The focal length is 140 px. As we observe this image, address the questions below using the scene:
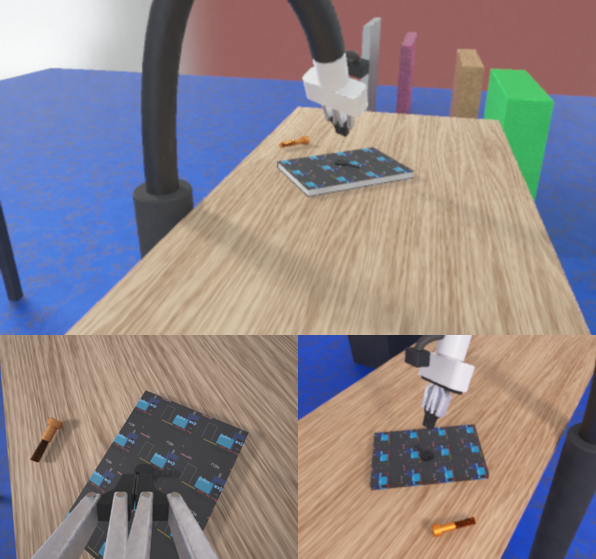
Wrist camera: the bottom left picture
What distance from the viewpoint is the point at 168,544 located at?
141 millimetres

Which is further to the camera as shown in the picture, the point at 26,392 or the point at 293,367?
the point at 26,392

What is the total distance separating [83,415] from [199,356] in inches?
7.71

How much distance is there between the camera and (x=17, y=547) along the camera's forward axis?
17.4cm

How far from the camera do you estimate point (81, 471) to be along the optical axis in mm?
189

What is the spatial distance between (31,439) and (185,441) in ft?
0.758

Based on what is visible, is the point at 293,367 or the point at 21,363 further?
the point at 21,363

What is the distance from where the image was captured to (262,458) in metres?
0.161

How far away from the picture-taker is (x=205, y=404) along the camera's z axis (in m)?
0.188

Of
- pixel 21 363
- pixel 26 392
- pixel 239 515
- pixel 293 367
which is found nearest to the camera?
pixel 239 515

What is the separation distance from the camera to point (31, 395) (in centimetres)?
23.8

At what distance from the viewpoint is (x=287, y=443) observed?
161 millimetres

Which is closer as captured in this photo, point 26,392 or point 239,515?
point 239,515

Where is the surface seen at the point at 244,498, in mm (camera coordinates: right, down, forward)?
(105, 57, 153)

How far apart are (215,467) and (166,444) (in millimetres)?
60

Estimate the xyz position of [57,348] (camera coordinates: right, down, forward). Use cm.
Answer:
(-17.2, -18.4, 26.0)

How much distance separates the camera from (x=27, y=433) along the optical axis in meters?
0.218

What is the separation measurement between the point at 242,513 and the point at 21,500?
279mm

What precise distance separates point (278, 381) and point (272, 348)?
0.180 feet

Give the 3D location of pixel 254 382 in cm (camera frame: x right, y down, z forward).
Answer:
(14.1, -8.5, 18.6)

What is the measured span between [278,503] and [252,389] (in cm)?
13.9

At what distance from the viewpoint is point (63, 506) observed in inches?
7.06

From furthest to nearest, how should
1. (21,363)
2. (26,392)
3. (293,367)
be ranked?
1. (21,363)
2. (26,392)
3. (293,367)
